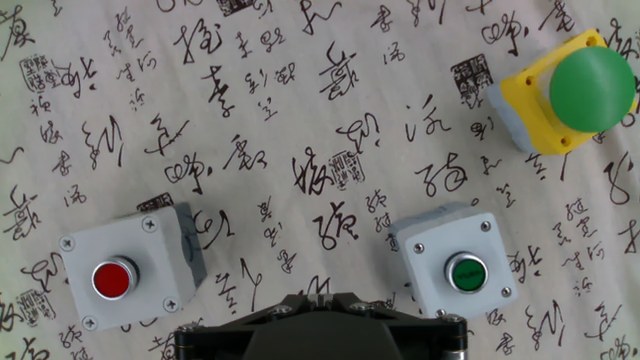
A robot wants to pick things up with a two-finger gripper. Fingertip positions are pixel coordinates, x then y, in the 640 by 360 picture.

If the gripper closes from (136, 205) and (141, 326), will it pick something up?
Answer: Yes

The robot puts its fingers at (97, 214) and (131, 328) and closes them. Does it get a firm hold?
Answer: Yes

